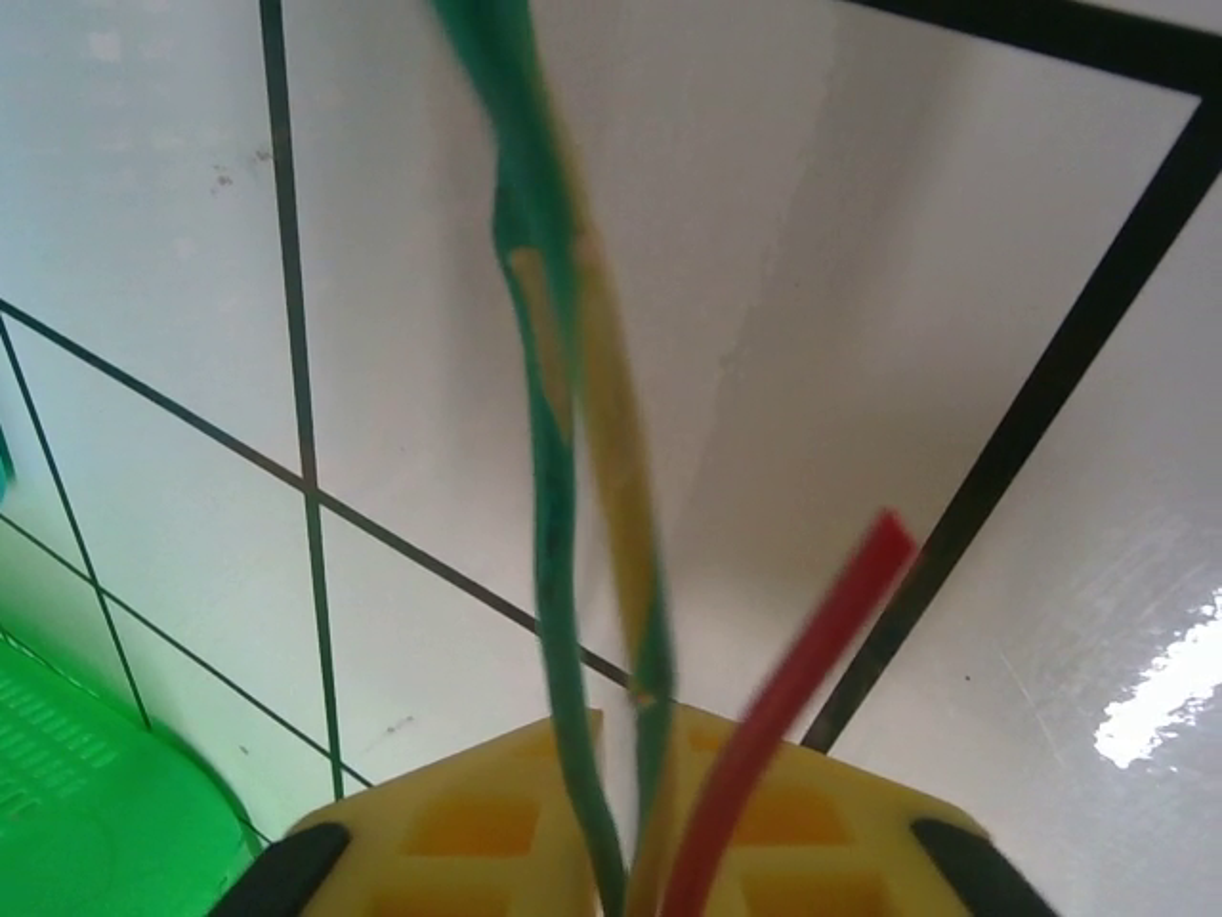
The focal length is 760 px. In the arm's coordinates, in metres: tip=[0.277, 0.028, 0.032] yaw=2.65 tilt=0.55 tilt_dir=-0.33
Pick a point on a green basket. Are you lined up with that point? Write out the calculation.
Green basket: at (117, 830)
Where the gripper would land: (706, 632)
Offset right in the picture ~ -0.183 m
Offset up in the picture ~ -0.143 m
Picture right, in the arm's axes = (cos(yaw), sin(yaw)) = (cos(2.65), sin(2.65)) = (-0.882, 0.472)
Picture up, in the arm's axes = (-sin(yaw), cos(yaw)) = (-0.472, -0.882)
Move = offset right * picture right + offset up * picture up = -0.183 * (-0.882, 0.472) + (-0.143) * (-0.472, -0.882) = (0.229, 0.040) m
Target = tip + move = (0.277, 0.028) + (0.229, 0.040) = (0.506, 0.068) m
Length of the move = sqrt(0.229**2 + 0.040**2) = 0.232 m
Lined up (within 0.02 m)? 0.232 >= 0.02, so no
